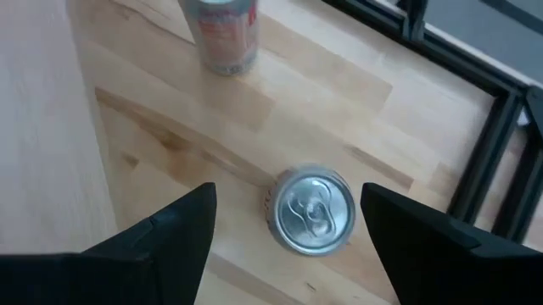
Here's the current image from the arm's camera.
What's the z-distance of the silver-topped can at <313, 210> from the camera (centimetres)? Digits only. 17.9
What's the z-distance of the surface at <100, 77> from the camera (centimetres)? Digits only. 30.7
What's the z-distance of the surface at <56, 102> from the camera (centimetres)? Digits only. 15.7
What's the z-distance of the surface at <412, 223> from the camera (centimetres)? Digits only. 7.5
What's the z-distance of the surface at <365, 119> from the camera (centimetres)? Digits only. 31.7
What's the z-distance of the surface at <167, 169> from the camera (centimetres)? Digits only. 29.8
